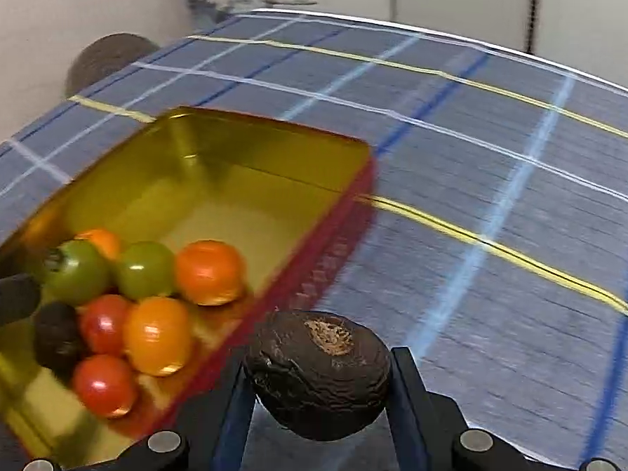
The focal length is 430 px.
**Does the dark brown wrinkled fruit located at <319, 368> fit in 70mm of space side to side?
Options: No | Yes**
Yes

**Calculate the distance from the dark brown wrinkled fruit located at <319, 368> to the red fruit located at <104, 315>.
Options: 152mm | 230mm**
152mm

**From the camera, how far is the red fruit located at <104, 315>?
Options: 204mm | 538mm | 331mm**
204mm

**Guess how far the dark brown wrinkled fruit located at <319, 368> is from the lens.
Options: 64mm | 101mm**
101mm

